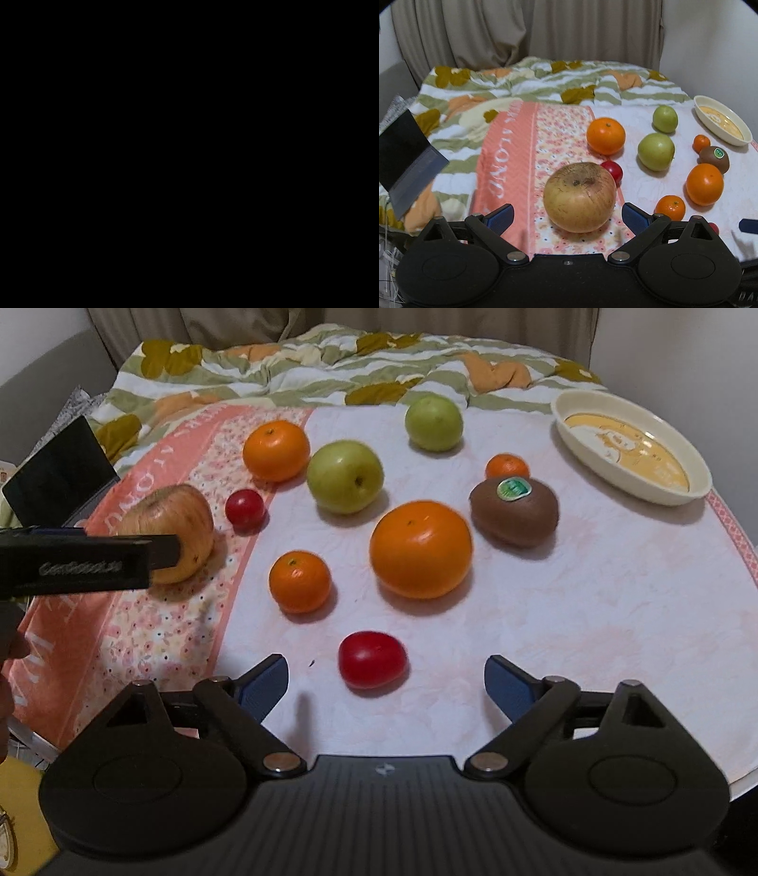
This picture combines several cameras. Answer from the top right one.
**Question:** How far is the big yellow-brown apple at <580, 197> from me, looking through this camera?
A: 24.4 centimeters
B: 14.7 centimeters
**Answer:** B

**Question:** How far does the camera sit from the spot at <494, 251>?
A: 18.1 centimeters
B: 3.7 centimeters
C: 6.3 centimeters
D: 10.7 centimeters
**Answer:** C

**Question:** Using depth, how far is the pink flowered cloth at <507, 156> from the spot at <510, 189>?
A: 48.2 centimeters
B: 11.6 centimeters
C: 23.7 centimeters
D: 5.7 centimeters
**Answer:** D

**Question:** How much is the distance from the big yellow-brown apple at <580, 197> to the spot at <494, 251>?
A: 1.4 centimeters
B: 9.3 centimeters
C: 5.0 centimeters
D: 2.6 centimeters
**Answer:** B

